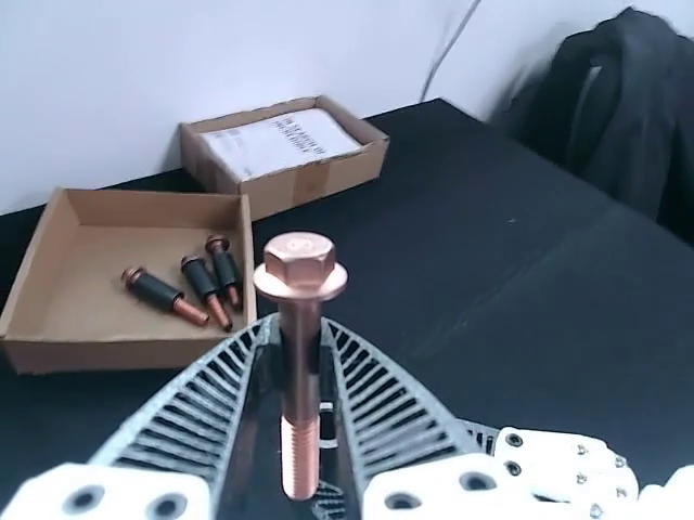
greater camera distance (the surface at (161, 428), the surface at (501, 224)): The surface at (501, 224)
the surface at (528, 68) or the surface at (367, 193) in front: The surface at (367, 193)
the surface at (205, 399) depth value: 4 inches
